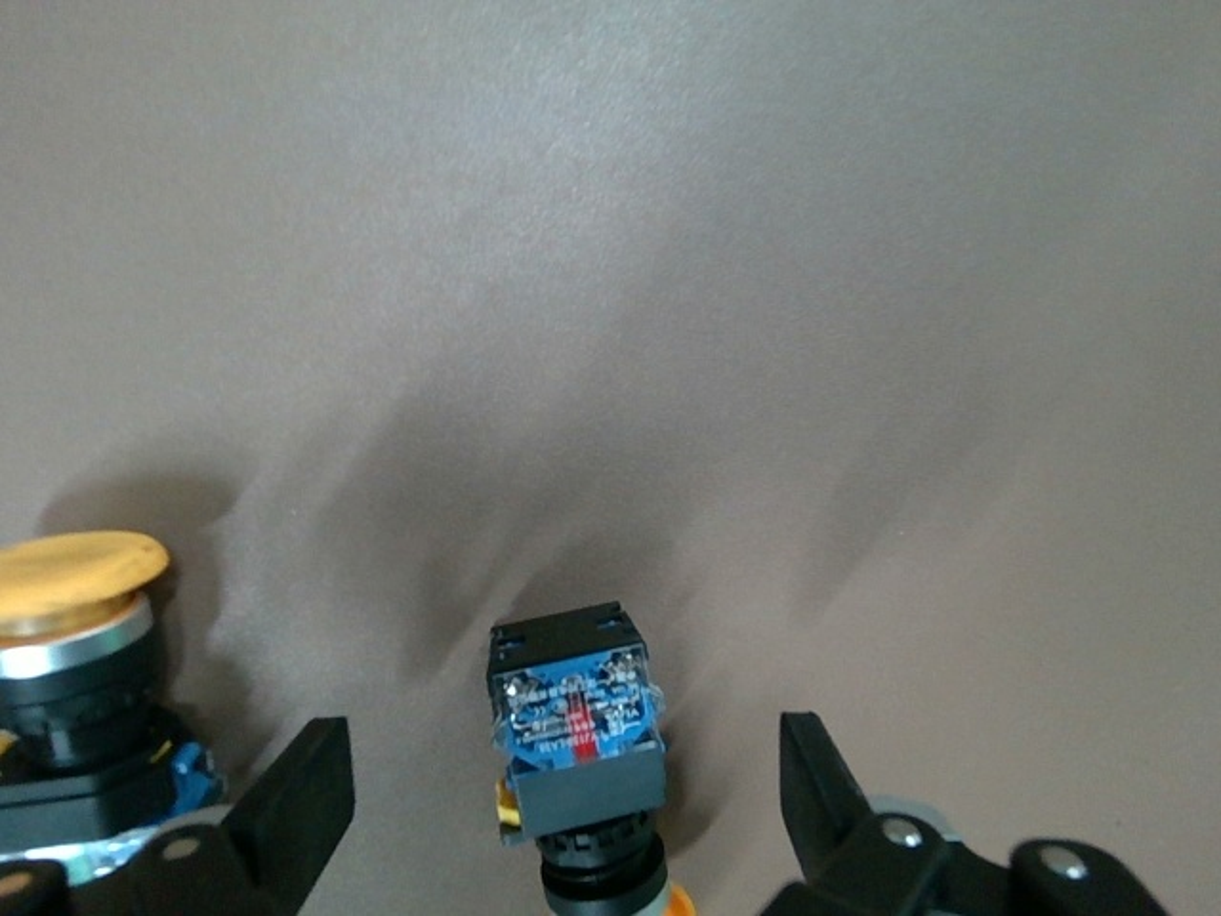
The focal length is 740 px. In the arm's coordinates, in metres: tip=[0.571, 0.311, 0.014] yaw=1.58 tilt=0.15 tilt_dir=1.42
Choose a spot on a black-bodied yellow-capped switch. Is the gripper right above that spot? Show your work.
Black-bodied yellow-capped switch: pixel (577, 739)
Where the gripper would land: (566, 729)
Offset right in the picture ~ 0.002 m
Offset up in the picture ~ 0.003 m
Picture right, in the arm's axes = (cos(yaw), sin(yaw)) = (cos(1.58), sin(1.58)) = (-0.009, 1.000)
Picture up, in the arm's axes = (-sin(yaw), cos(yaw)) = (-1.000, -0.009)
Move = offset right * picture right + offset up * picture up = 0.002 * (-0.009, 1.000) + 0.003 * (-1.000, -0.009) = (-0.003, 0.002) m
New position = tip + move = (0.571, 0.311) + (-0.003, 0.002) = (0.568, 0.313) m
Distance to move = sqrt((-0.003)**2 + 0.002**2) = 0.004 m
Lined up (within 0.02 m)? 0.004 < 0.02, so yes
